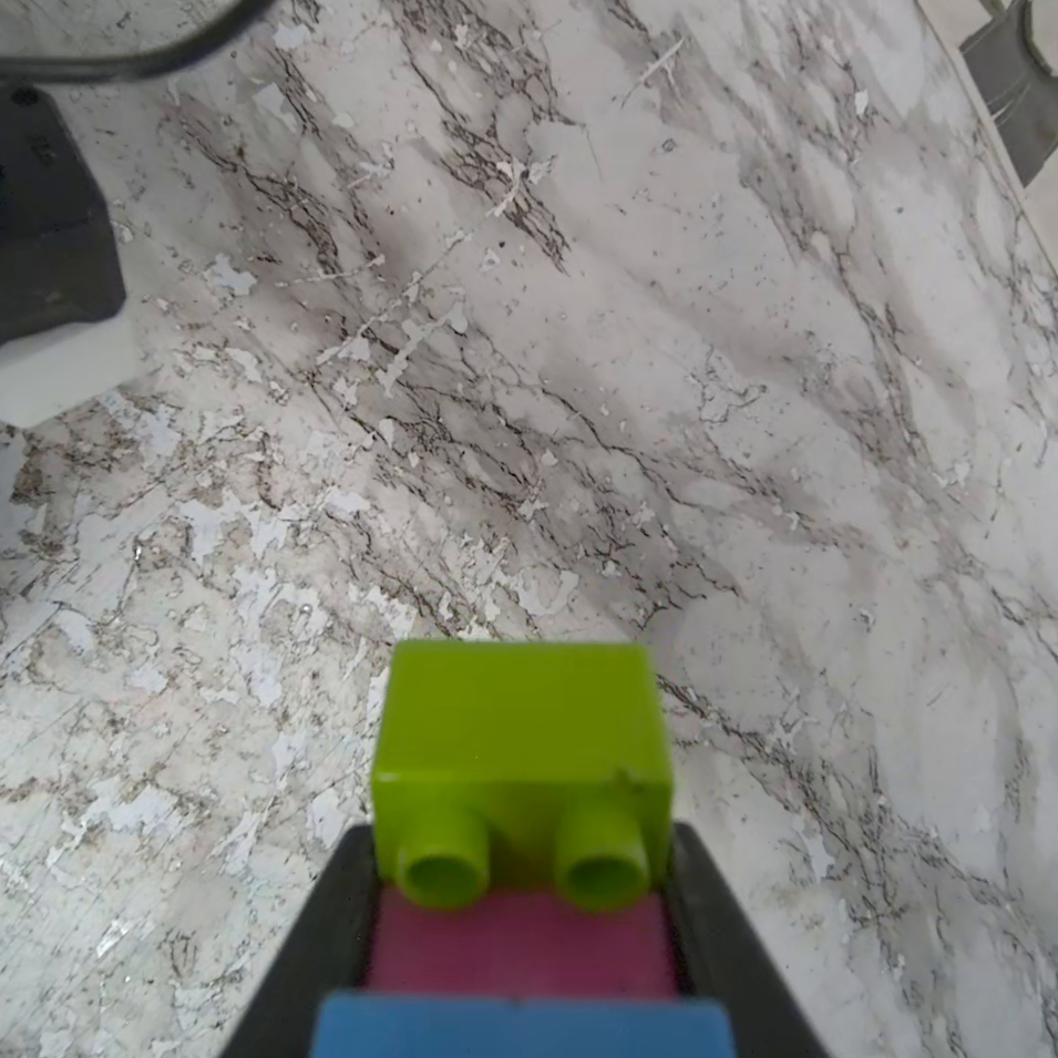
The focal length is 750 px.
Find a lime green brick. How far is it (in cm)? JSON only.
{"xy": [520, 783], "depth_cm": 7.2}
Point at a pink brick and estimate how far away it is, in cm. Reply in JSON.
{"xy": [520, 945], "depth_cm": 7.2}
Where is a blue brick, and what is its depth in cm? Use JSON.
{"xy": [409, 1056], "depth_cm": 5.5}
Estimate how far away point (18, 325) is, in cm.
13.1
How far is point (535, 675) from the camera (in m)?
0.082
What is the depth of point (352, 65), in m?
0.271
